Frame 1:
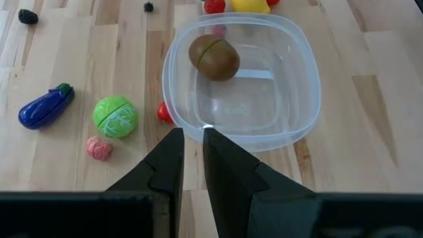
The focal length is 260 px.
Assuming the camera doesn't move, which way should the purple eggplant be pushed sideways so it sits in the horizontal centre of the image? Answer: right
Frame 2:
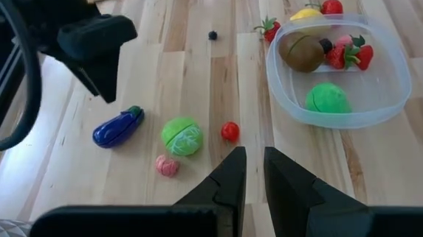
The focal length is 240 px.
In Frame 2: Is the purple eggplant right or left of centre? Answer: left
